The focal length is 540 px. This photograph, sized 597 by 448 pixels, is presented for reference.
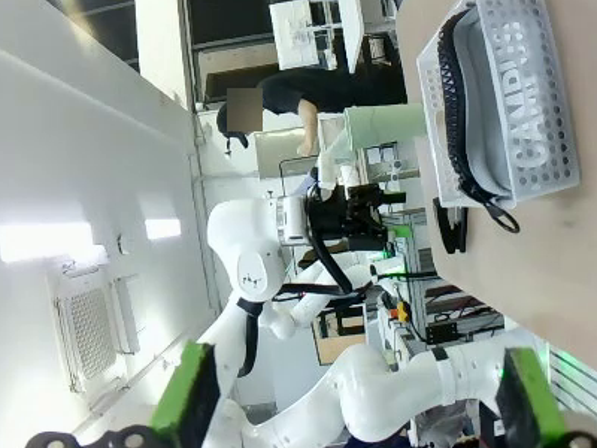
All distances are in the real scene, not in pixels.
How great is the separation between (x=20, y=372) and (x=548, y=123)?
3.21 metres

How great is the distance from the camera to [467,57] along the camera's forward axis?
516mm

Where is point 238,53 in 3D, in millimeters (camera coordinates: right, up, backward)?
(-672, 1863, -5737)

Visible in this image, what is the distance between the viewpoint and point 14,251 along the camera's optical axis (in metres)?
3.03

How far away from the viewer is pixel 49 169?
3.50 meters

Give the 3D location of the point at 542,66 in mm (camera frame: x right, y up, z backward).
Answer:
(236, 151, -476)

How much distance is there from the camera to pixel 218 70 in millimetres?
5809

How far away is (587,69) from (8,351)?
320.3 centimetres

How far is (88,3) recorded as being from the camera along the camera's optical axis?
17.267ft

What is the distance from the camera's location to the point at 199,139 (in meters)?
6.03

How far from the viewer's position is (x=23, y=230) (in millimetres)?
3146

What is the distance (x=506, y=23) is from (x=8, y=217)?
126.90 inches

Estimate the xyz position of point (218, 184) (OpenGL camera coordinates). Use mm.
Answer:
(-903, 441, -6088)

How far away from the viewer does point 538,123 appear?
47.6 centimetres

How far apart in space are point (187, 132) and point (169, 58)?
0.89m

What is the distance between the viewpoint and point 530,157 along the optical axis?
1.577 ft
